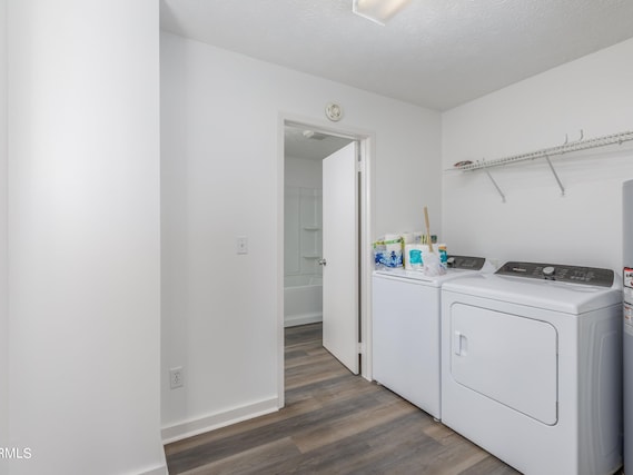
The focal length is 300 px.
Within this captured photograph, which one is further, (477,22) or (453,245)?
(453,245)

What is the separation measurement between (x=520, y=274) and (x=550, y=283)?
0.21 meters

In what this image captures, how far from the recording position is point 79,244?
1289mm

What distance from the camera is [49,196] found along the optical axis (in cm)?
124

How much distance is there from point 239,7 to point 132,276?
1.43m

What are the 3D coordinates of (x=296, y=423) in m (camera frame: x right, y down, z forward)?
(-0.12, 1.18, 1.89)

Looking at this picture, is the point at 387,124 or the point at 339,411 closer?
the point at 339,411

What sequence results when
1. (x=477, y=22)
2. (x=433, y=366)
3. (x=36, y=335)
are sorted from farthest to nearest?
(x=433, y=366) → (x=477, y=22) → (x=36, y=335)

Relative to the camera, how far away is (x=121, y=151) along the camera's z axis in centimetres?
136

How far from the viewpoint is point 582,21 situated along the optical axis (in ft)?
5.14

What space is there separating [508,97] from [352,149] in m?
1.27

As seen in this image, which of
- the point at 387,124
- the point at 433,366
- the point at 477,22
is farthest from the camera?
the point at 387,124

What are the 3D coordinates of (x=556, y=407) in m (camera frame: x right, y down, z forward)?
(1.07, 0.76, 1.30)

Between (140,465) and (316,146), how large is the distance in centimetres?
349

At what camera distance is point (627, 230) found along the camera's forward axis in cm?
130

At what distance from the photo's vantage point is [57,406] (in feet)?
4.11

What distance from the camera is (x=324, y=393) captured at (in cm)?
223

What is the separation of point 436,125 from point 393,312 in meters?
1.83

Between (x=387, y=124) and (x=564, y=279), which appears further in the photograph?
(x=387, y=124)

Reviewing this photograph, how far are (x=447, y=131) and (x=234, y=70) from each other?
1978 mm

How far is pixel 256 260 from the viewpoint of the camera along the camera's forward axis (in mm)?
1990

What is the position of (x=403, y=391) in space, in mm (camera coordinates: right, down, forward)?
(621, 1093, 2102)

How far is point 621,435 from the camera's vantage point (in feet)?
4.70
